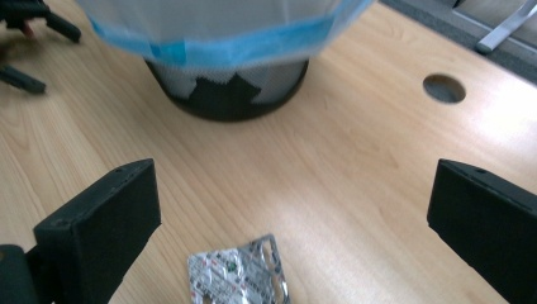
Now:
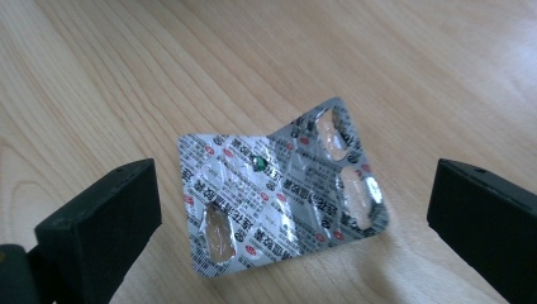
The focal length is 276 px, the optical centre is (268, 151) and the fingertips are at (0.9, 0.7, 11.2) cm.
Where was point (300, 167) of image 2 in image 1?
[253, 270]
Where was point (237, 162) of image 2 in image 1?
[218, 268]
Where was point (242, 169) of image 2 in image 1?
[221, 271]
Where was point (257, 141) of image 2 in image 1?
[231, 252]
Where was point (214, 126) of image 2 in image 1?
[207, 239]
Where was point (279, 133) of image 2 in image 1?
[243, 247]
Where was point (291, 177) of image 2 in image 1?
[249, 275]
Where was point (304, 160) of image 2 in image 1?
[255, 266]
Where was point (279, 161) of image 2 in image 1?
[242, 264]
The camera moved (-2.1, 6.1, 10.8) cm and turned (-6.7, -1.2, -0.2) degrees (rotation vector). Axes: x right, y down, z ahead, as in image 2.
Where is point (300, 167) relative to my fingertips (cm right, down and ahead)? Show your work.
Match in image 1: (253, 270)
Lens distortion: small
Corrected for the turn = (253, 270) rotated by (6.7, 1.2, 0.2) degrees = (259, 233)
Disparity in y = 233 - 167 = 66 px
Pixels from centre = 233 - 151 = 82 px
Depth = (focal length · move down - pixels from centre · move ahead) / disparity = (276 · 6.1 - 82 · 10.8) / 66 = (1683.6 - 885.6) / 66 = 798 / 66 = 12.1 cm
Right of the camera = (x - centre x) · depth / focal length = (300 - 268) · 12.1 / 276 = 1.4 cm
Down from the camera = (y - centre y) · depth / focal length = (167 - 151) · 12.1 / 276 = 0.7 cm
Offset = (right, down, depth) - fingertips = (1.4, 0.7, 12.1) - (0.9, 0.7, 11.2) = (0.5, 0.0, 0.9) cm
Between the fingers? maybe
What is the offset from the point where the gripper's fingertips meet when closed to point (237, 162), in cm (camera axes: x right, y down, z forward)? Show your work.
Match in image 1: (218, 268)
Lens distortion: small
Corrected for the turn = (218, 268) rotated by (6.7, 1.2, 0.2) degrees = (226, 231)
Disparity in y = 231 - 162 = 69 px
Pixels from centre = 231 - 151 = 80 px
Depth = (focal length · move down - pixels from centre · move ahead) / disparity = (276 · 6.1 - 80 · 10.8) / 69 = (1683.6 - 864) / 69 = 819.6 / 69 = 11.9 cm
Right of the camera = (x - centre x) · depth / focal length = (237 - 268) · 11.9 / 276 = -1.3 cm
Down from the camera = (y - centre y) · depth / focal length = (162 - 151) · 11.9 / 276 = 0.5 cm
Offset = (right, down, depth) - fingertips = (-1.3, 0.5, 11.9) - (0.9, 0.7, 11.2) = (-2.2, -0.2, 0.7) cm
Between the fingers? maybe
